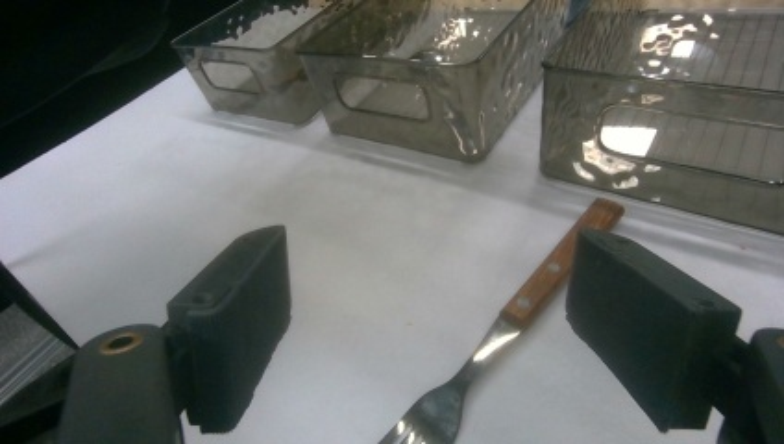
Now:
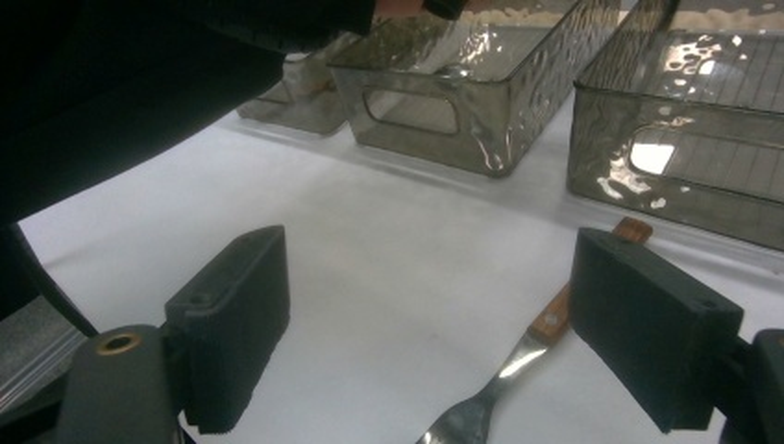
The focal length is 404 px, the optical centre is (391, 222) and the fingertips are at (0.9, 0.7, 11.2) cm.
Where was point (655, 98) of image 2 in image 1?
[625, 78]
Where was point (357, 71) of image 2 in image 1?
[327, 57]
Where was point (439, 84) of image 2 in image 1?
[410, 68]
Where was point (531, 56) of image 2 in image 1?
[501, 38]
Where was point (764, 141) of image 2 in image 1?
[732, 117]
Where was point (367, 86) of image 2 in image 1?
[337, 72]
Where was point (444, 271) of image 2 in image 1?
[419, 258]
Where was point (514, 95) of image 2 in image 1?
[485, 78]
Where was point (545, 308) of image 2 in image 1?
[517, 291]
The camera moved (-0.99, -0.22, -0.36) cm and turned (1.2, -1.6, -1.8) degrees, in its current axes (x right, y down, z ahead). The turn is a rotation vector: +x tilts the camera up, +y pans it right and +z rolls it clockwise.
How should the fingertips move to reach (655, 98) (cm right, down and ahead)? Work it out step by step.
In image 1: (625, 78)
Lens distortion: small, but there's too little parallax to triangulate reliably
Depth ≈ 19.0 cm
Right of the camera ≈ 12.6 cm
Down from the camera ≈ -5.9 cm
From the fingertips = (right, down, depth) - fingertips = (12.6, -5.9, 19.0) - (0.9, 0.7, 11.2) = (11.7, -6.6, 7.8) cm
Is that point where the fingertips would close? no
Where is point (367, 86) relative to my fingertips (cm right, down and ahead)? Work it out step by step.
In image 1: (337, 72)
Lens distortion: small
Corrected for the turn = (337, 72) rotated by (-1.2, 1.6, 1.8) degrees = (353, 81)
Disparity in x = 353 - 367 = -14 px
Pixels from centre = 353 - 391 = -38 px
Depth = (focal length * move right - pixels from centre * move ahead) / disparity = (404 * (-0.99) - (-38) * (-0.36)) / (-14) = (-399.96 - 13.68) / (-14) = -413.64 / (-14) = 29.5 cm
Right of the camera = (x - centre x) * depth / focal length = (367 - 391) * 29.5 / 404 = -1.8 cm
Down from the camera = (y - centre y) * depth / focal length = (86 - 222) * 29.5 / 404 = -9.9 cm
From the fingertips = (right, down, depth) - fingertips = (-1.8, -9.9, 29.5) - (0.9, 0.7, 11.2) = (-2.7, -10.6, 18.3) cm
Is that point where the fingertips would close? no
